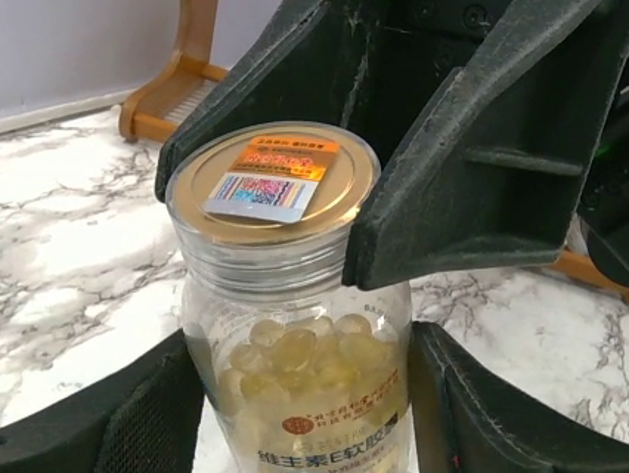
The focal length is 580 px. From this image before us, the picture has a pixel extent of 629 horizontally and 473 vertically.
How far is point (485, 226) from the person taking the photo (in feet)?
0.44

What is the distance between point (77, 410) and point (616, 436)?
387 mm

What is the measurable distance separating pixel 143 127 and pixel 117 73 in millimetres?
130

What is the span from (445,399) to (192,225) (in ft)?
0.16

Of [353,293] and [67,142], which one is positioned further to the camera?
[67,142]

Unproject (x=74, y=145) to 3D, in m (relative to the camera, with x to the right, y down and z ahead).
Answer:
(-0.207, -0.078, 0.511)

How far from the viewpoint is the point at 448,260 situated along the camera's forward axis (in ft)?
0.38

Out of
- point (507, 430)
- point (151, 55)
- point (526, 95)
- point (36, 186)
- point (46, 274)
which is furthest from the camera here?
point (151, 55)

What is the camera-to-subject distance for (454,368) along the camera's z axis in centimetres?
10.5

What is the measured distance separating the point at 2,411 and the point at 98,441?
0.846 ft

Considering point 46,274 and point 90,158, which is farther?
point 90,158

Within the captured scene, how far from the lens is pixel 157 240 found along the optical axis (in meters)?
0.43

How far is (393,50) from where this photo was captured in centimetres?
17.1

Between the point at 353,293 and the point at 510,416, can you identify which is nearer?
the point at 510,416

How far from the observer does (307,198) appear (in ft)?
0.32

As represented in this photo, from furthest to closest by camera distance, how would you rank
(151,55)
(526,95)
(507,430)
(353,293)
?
1. (151,55)
2. (526,95)
3. (353,293)
4. (507,430)

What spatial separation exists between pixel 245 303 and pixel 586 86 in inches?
3.83

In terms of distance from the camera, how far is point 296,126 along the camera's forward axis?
0.12 metres

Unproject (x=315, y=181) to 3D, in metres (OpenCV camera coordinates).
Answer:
(0.000, -0.009, 0.100)

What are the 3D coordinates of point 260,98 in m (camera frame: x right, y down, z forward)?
(-0.012, -0.031, 0.131)

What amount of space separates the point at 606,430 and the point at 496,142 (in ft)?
1.08

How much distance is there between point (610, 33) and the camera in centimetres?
13.3

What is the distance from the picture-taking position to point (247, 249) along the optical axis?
9.3 centimetres
